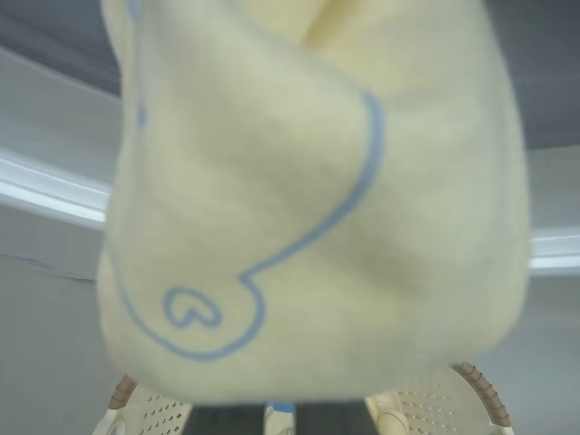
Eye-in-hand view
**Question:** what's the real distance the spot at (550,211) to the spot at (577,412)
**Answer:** ~444 millimetres

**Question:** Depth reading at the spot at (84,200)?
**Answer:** ~140 millimetres

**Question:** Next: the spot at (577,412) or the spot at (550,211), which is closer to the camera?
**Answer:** the spot at (550,211)

